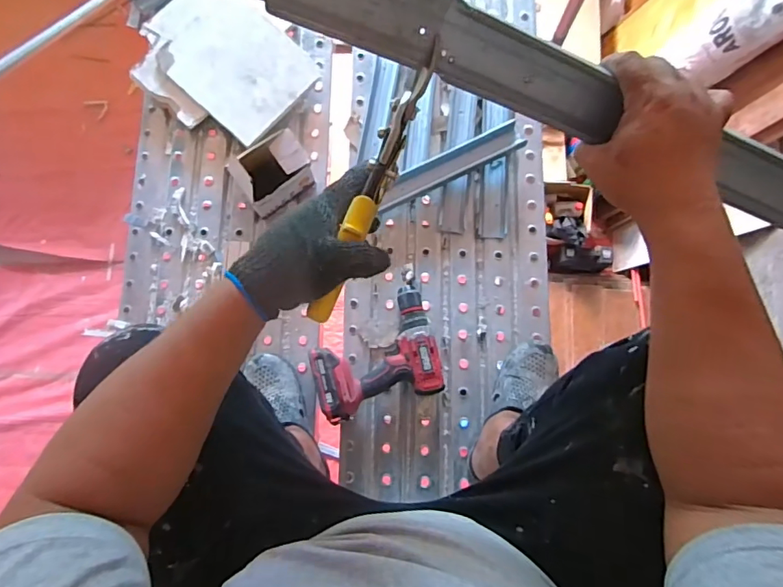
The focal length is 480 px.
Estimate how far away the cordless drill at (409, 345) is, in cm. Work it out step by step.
Edges: (313, 377), (436, 339)
Real size ≈ 22.8 cm
Apparent size = √((436 − 313)² + (377 − 339)²) = 129 px
Distance = focal length × real size / apparent size = 480 × 22.8 / 129 = 84.8 cm
